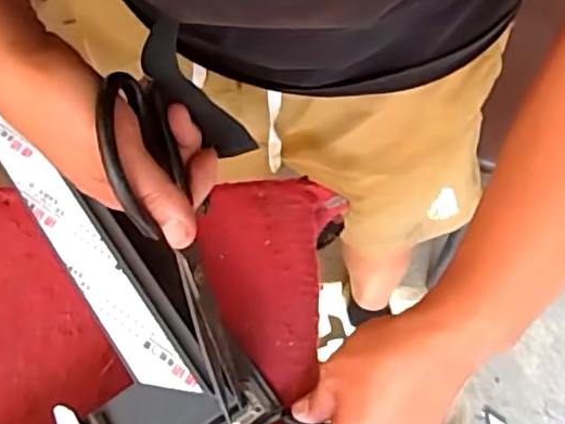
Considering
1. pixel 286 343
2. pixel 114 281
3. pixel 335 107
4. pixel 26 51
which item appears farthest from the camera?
pixel 335 107

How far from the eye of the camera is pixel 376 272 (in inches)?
43.10

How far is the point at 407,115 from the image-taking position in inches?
22.80

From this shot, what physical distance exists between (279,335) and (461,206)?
0.461m

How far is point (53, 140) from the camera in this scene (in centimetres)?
36.1

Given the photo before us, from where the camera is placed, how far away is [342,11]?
32.9 centimetres

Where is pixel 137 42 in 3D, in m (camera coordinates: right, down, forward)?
(-0.130, -0.152, 0.596)

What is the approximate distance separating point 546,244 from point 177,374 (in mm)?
249

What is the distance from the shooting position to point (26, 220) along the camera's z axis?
55.1 cm

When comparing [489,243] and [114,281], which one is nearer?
[489,243]

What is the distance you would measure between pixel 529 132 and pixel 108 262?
0.293 meters

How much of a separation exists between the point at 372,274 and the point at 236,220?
0.593 metres

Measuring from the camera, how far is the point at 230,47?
441 mm

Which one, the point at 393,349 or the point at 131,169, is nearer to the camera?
the point at 131,169

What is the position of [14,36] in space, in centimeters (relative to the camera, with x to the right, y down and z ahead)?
(-14.5, -9.5, 35.9)

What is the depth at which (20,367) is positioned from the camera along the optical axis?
0.510 meters

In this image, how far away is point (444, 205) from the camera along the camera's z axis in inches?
35.32

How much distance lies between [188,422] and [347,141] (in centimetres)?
30.8

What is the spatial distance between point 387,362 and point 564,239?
0.129m

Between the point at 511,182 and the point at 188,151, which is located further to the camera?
the point at 188,151

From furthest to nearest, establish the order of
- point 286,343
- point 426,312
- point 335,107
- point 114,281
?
point 335,107 > point 286,343 > point 114,281 > point 426,312

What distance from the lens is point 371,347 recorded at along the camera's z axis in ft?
1.359

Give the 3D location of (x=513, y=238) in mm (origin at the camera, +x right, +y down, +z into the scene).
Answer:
(124, 14, 356)
